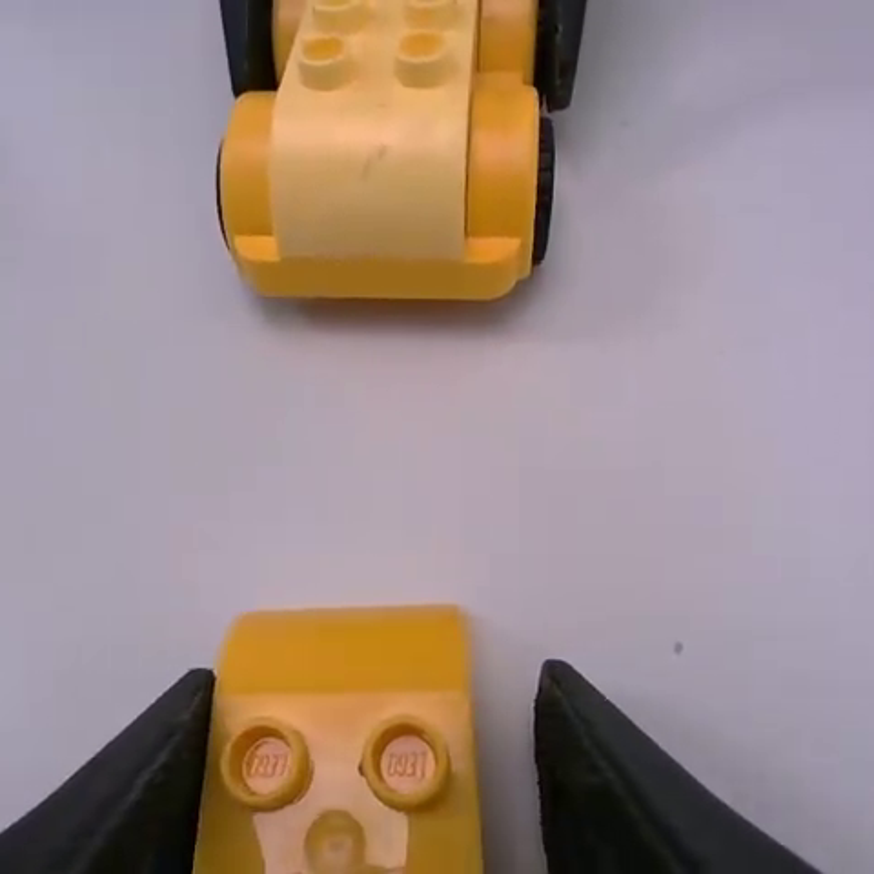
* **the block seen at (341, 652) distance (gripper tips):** 1 cm.
